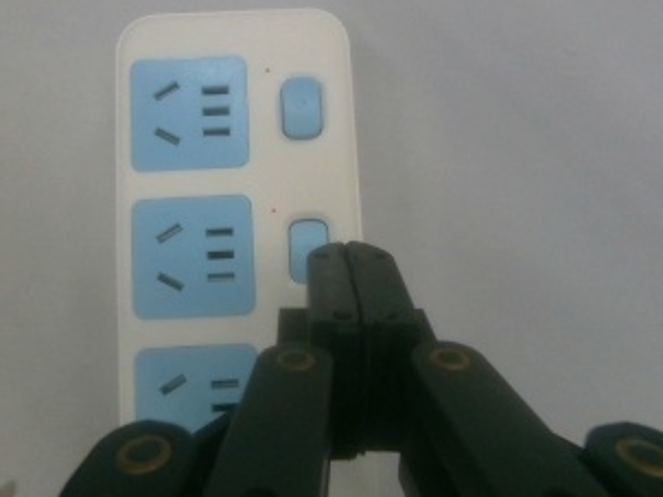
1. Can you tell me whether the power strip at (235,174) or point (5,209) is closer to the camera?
the power strip at (235,174)
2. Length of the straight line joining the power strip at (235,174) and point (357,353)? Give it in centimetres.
7.6 cm
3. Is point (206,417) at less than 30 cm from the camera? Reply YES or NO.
YES
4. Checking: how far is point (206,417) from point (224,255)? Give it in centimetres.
4.5 cm
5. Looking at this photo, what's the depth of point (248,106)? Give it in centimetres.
13.9 cm
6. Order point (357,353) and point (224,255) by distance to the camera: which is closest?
point (357,353)
